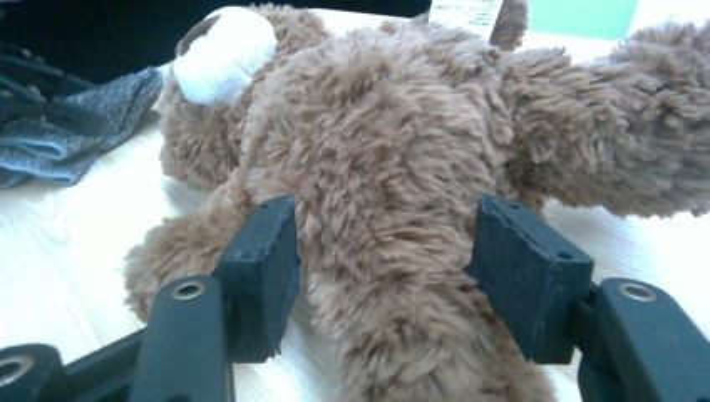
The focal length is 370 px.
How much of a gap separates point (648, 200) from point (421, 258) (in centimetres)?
9.6

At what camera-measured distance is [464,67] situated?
13.3cm

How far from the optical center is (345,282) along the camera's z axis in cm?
11.6

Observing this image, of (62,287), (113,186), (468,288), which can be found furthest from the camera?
(113,186)

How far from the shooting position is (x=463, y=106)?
0.128m

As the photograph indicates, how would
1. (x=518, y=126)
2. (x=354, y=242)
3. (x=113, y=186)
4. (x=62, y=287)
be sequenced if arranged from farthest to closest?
(x=113, y=186)
(x=62, y=287)
(x=518, y=126)
(x=354, y=242)

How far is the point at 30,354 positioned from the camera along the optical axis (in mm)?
53

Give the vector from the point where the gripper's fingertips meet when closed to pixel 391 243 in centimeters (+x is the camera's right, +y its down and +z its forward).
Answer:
(0.3, 0.7, 0.2)

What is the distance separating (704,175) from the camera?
128 mm

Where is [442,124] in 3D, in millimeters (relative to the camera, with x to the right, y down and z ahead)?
(30, -26, 124)

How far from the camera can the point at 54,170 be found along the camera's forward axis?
302mm

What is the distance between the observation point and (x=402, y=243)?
114mm

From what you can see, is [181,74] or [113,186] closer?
[181,74]

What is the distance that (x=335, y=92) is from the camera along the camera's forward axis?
132 mm

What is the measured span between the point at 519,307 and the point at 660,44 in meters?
0.125

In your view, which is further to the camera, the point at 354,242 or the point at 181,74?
the point at 181,74

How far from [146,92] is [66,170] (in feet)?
0.323

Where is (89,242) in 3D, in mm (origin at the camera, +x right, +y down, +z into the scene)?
(-183, 29, 250)

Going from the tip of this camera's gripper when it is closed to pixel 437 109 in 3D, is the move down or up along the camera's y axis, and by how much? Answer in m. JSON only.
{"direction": "up", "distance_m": 0.038}

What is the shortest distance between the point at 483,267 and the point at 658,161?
0.091 meters

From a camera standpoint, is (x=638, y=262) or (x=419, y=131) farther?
(x=638, y=262)

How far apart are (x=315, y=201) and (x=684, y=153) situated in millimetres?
130

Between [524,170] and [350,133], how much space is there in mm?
75

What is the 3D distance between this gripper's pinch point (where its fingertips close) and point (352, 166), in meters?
0.023

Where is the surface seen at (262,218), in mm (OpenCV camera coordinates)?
(-22, 4, 86)

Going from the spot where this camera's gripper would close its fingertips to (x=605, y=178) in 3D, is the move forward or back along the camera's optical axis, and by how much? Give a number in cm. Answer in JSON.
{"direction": "forward", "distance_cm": 2.5}

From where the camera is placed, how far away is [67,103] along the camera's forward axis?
31.5cm
